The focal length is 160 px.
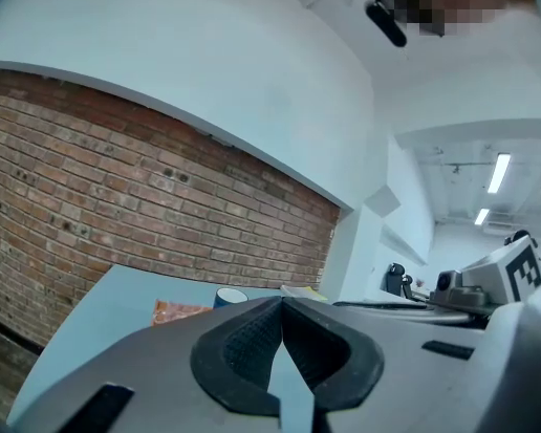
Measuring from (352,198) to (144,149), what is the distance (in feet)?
3.966

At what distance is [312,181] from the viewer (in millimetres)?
831

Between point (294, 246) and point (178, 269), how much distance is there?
645mm

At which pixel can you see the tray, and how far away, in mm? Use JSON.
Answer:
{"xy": [179, 311], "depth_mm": 299}

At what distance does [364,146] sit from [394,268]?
72.55 inches

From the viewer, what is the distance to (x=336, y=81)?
91.7 cm

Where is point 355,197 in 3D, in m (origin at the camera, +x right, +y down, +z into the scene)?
(0.610, -0.139, 1.042)

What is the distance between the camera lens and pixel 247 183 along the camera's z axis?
78.7 cm

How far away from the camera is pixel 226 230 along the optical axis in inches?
29.28

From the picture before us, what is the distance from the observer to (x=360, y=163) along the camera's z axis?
1054mm

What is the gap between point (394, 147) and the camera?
998 mm

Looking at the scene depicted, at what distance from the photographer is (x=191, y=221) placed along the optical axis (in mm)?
661

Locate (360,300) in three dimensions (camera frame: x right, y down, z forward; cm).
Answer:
(72.7, 68.5, 108.3)

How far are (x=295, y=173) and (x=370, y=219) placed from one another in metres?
0.739

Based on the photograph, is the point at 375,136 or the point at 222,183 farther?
the point at 375,136

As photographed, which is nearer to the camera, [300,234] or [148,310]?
[148,310]

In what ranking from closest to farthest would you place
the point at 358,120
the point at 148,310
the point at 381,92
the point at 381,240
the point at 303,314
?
the point at 303,314, the point at 148,310, the point at 358,120, the point at 381,92, the point at 381,240

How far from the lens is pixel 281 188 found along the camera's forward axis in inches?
34.96
